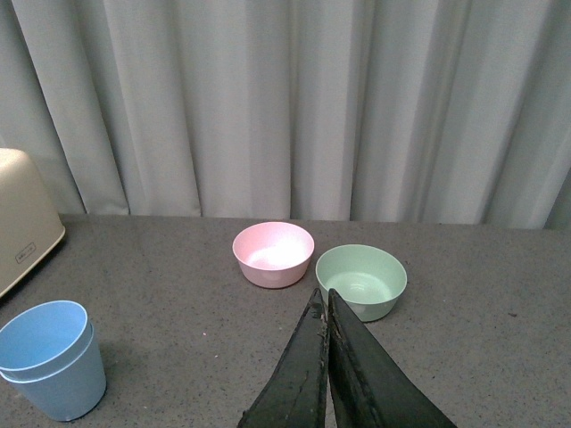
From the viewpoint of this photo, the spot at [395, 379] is 0.067 m away.
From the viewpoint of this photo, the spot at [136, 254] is 0.586 m away.
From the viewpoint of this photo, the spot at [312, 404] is 0.061 m away.
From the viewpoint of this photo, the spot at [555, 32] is 0.520 m away.
